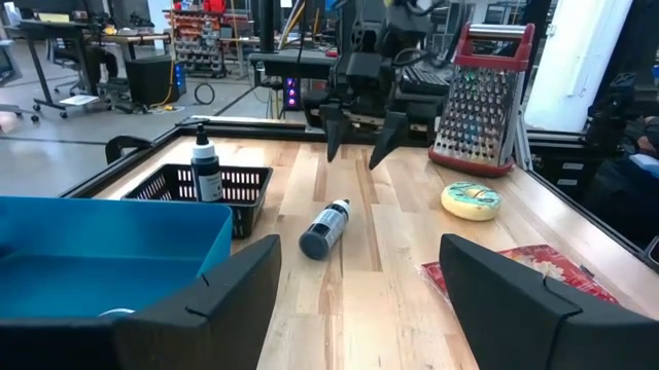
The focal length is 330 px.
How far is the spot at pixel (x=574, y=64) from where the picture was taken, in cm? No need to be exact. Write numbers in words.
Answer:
Three hundred sixteen centimetres.
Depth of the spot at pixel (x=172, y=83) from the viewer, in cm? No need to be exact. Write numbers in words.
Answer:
Four hundred fifty-three centimetres.
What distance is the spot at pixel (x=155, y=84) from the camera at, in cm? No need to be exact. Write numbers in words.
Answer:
Four hundred thirty-three centimetres.
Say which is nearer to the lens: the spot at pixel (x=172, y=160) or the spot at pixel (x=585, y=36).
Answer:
The spot at pixel (x=172, y=160).
